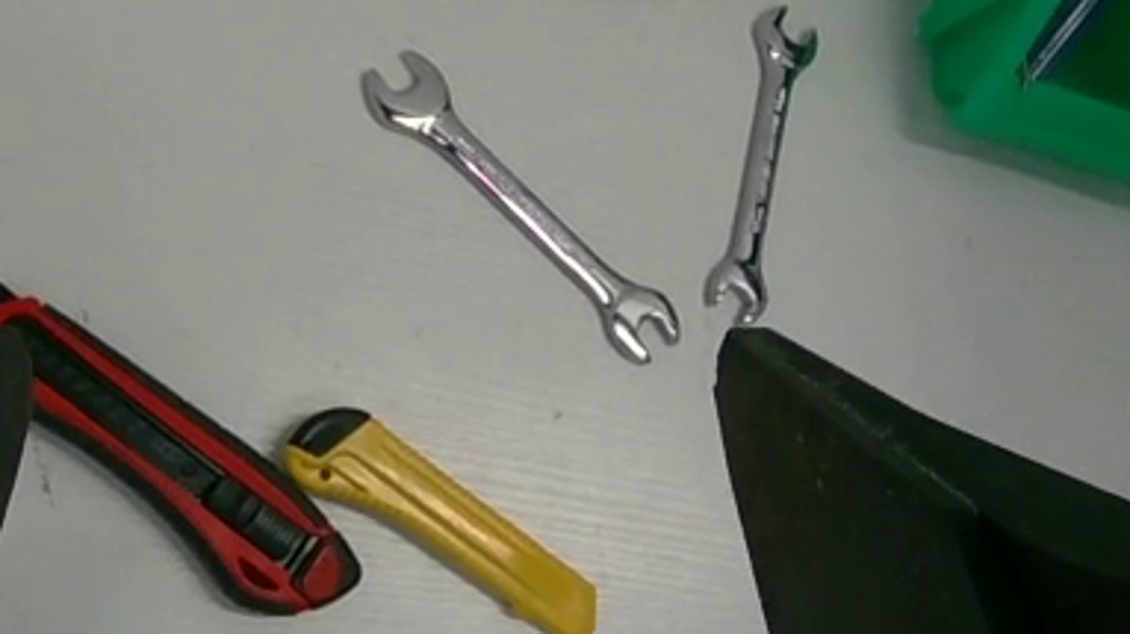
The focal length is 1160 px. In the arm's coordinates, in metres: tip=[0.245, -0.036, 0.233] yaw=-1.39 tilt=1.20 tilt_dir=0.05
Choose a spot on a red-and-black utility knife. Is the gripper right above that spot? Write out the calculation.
Red-and-black utility knife: pixel (252, 526)
Going straight down, the gripper lands at: (180, 484)
Offset right in the picture ≈ 0.023 m
Offset up in the picture ≈ -0.013 m
Picture right, in the arm's axes = (cos(yaw), sin(yaw)) = (cos(-1.39), sin(-1.39)) = (0.180, -0.984)
Picture up, in the arm's axes = (-sin(yaw), cos(yaw)) = (0.984, 0.180)
Move = offset right · picture right + offset up · picture up = 0.023 · (0.180, -0.984) + (-0.013) · (0.984, 0.180) = (-0.009, -0.025) m
New position = tip + move = (0.245, -0.036) + (-0.009, -0.025) = (0.236, -0.061) m
Length of the move = √((-0.009)² + (-0.025)²) = 0.027 m
Lined up (within 0.02 m)? 0.027 ≥ 0.02, so no
